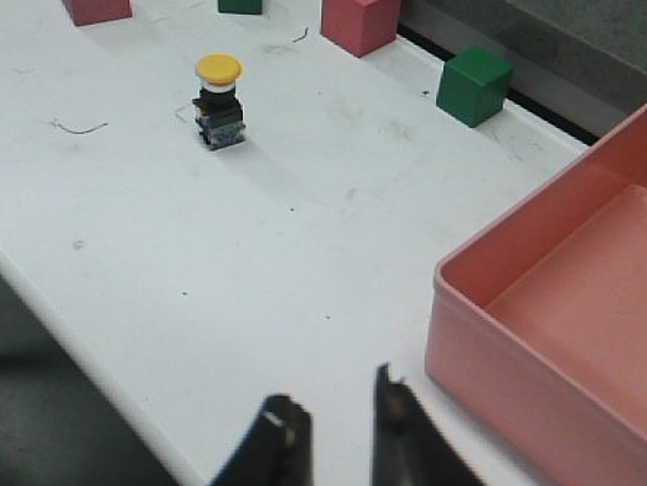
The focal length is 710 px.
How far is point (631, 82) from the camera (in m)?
0.613
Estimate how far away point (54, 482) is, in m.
1.167
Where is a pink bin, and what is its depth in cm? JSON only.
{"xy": [612, 326], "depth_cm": 53.2}
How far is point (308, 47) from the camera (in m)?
0.756
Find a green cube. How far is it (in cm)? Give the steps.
Location: (477, 76)
Endpoints: (456, 117), (490, 54)
Size in the image = sqrt((490 - 456)**2 + (117 - 54)**2) = 72 px
Actual size ~ 6.5 cm
Distance from the camera = focal length * actual size / size in the image = 710 * 6.5 / 72 = 64.1 cm
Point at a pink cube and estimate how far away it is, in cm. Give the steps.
Location: (361, 10)
Endpoints: (323, 5), (397, 16)
Size in the image = sqrt((397 - 323)**2 + (16 - 5)**2) = 75 px
Actual size ~ 7.7 cm
Distance from the camera = focal length * actual size / size in the image = 710 * 7.7 / 75 = 72.9 cm
